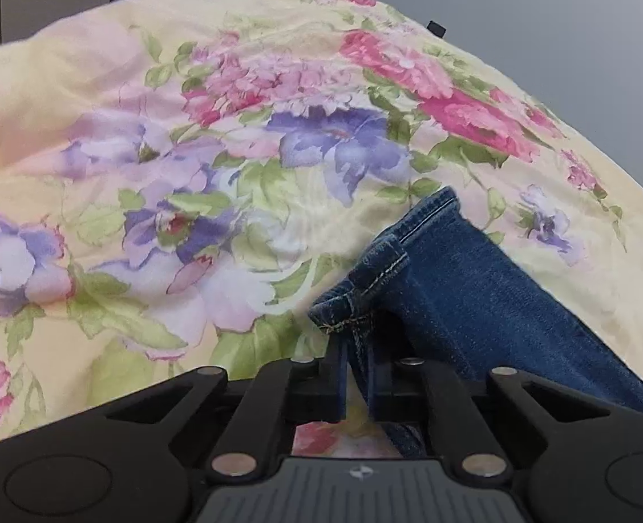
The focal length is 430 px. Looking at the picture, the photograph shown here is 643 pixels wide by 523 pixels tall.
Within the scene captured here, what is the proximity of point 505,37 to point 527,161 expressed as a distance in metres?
1.458

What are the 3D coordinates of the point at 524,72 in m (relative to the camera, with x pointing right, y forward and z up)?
(0.835, 1.497, 0.784)

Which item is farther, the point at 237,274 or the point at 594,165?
the point at 594,165

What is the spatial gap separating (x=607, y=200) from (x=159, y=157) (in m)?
0.492

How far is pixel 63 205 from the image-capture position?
0.201 m

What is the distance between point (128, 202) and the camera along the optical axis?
215mm

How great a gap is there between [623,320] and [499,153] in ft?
0.627

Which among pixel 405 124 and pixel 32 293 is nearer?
pixel 32 293

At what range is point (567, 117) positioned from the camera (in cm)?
145.7

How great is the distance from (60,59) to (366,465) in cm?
32.2

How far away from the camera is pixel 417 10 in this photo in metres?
1.661

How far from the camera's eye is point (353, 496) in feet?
0.181

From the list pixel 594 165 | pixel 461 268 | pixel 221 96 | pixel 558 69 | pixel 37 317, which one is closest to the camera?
pixel 37 317

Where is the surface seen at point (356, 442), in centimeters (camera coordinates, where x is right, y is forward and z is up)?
(1.4, 17.0, -7.8)

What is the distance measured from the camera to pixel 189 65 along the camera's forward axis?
1.024 ft

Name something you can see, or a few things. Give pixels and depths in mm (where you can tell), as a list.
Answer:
- yellow floral bed cover (130, 178): 228 mm
- leg hems (387, 269)

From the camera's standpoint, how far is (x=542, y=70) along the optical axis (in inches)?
56.56

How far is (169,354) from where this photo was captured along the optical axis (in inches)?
7.10
